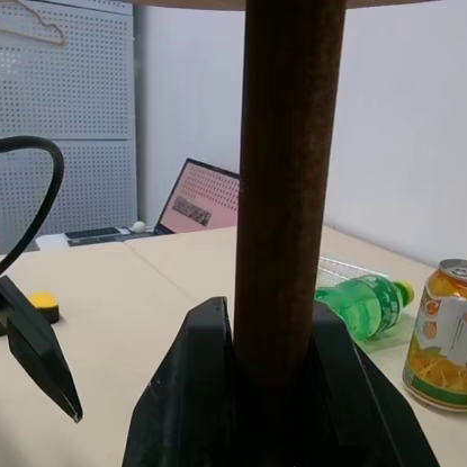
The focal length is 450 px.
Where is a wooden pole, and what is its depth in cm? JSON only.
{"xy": [294, 36], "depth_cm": 5.6}
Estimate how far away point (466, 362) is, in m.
0.34
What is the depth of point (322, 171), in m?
0.06
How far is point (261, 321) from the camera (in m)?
0.07
